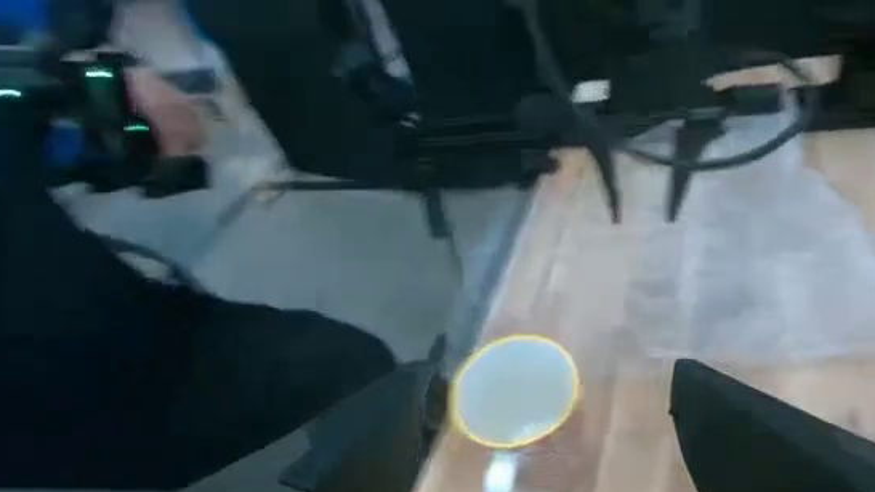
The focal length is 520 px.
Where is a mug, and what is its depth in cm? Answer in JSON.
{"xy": [515, 403], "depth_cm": 33.4}
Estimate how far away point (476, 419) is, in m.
0.333
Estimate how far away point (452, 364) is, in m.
0.492
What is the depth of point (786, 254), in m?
0.489
